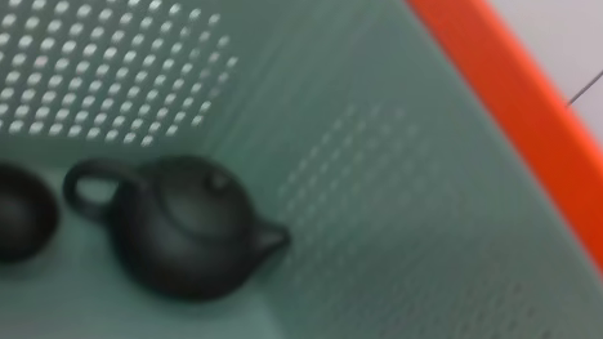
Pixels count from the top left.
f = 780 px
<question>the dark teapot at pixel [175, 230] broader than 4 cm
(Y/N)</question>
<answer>Y.</answer>
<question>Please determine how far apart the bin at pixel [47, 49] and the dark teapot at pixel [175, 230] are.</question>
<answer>The distance is about 10.3 cm.</answer>
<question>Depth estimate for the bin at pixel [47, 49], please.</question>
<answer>Around 34.7 cm.</answer>
